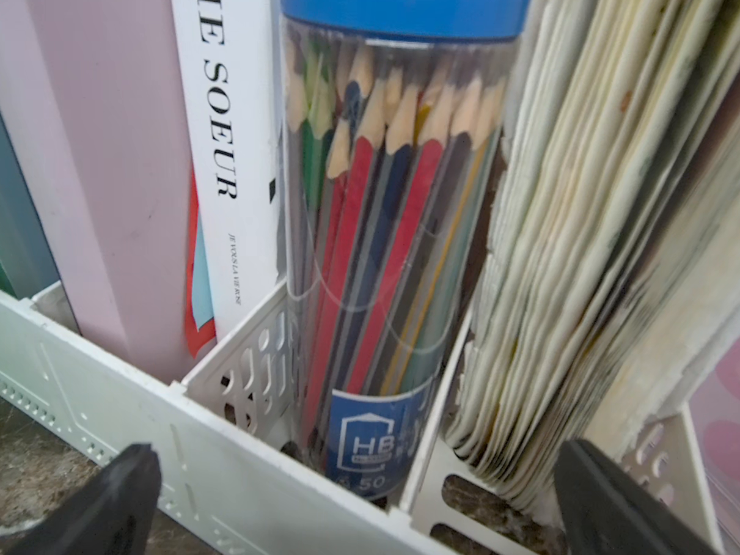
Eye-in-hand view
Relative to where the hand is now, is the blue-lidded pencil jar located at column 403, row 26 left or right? right
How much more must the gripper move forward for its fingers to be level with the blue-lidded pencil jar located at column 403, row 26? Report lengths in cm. 3.4
